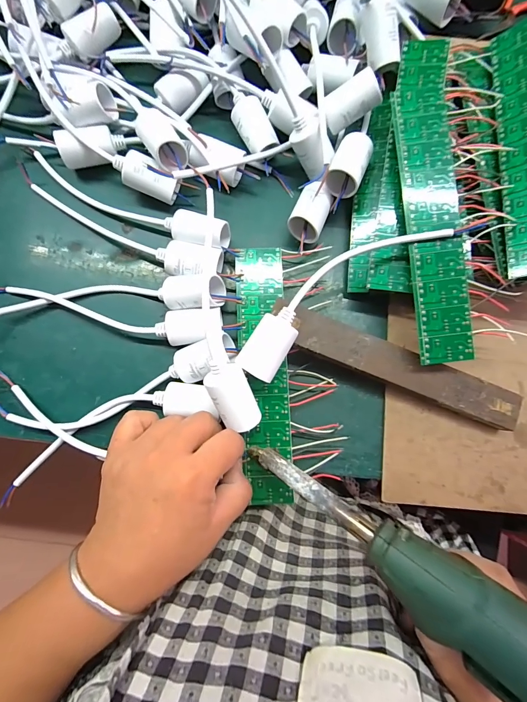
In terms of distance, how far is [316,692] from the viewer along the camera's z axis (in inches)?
6.23

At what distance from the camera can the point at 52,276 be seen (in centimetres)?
28.7

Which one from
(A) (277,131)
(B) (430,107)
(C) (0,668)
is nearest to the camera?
(C) (0,668)

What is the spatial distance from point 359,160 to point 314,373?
17.4cm

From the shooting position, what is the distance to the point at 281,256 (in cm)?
28.2

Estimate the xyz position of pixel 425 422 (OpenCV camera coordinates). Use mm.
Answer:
(135, 60, 277)

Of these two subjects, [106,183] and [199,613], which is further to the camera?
[106,183]

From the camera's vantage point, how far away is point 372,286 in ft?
0.87

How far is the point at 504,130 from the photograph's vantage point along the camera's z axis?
258 mm

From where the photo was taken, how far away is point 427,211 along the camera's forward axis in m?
0.25

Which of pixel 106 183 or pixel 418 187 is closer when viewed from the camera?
pixel 418 187

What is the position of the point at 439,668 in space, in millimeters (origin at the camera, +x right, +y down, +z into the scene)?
(93, 169, 177)

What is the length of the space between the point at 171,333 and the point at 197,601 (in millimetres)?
178

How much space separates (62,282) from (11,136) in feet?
0.46

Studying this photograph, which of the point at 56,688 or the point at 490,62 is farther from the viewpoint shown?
the point at 490,62

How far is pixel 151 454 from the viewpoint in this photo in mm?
207

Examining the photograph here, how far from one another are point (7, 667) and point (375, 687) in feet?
0.64

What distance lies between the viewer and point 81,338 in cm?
28.1

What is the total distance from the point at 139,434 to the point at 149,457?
0.107 ft

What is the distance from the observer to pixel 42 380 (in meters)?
0.28

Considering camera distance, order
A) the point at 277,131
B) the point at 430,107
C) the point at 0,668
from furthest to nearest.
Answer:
the point at 277,131, the point at 430,107, the point at 0,668

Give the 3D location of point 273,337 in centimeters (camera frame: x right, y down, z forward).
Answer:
(0.7, -0.9, 23.7)

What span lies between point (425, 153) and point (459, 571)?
0.886 feet
